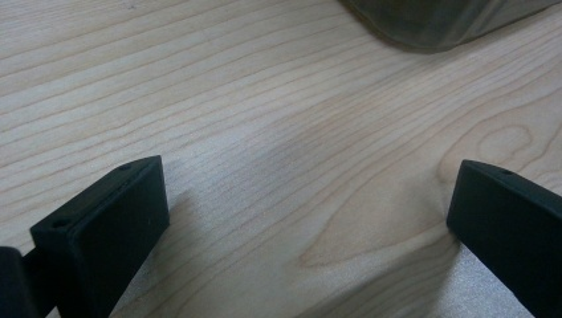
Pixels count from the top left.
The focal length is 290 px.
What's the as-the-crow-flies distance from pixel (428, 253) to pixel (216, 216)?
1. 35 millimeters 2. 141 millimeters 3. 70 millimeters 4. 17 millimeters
3. 70 millimeters
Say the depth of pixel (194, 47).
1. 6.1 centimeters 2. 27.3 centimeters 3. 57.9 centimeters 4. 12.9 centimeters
4. 12.9 centimeters
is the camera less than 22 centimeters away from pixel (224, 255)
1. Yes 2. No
1. Yes
